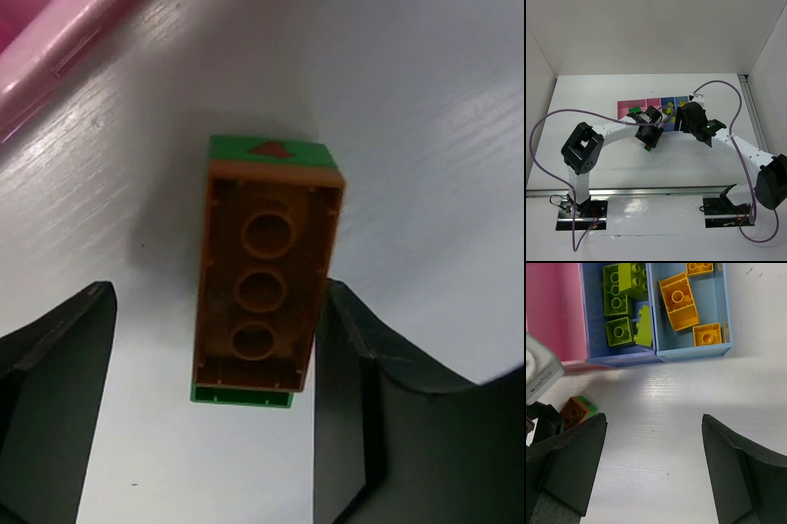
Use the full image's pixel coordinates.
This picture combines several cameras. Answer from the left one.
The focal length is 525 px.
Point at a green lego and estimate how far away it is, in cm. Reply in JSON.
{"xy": [241, 398], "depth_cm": 15.1}
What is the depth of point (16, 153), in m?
0.148
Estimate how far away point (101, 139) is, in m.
0.146
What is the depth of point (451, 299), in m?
0.168
